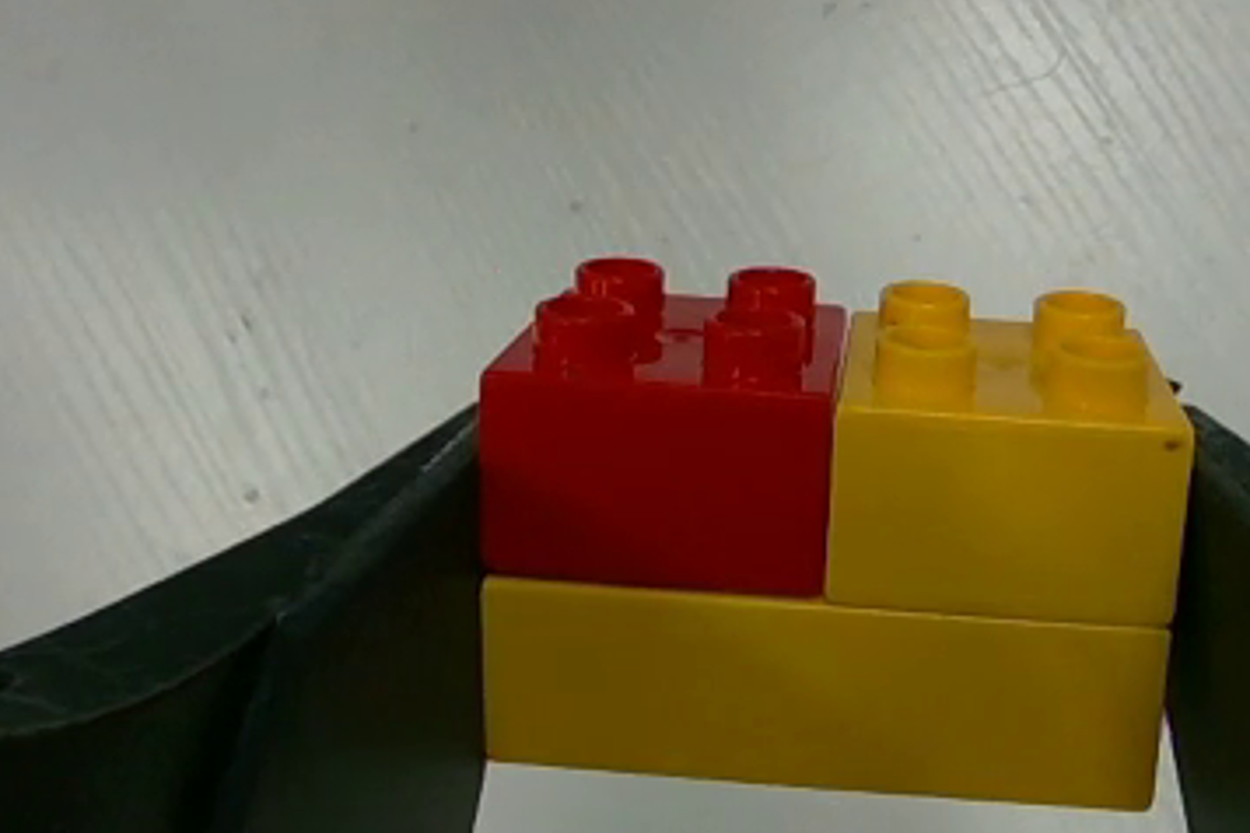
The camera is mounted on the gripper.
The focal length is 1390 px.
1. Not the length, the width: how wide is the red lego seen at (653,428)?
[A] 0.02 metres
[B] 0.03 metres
B
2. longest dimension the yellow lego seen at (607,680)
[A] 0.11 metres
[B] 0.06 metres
B
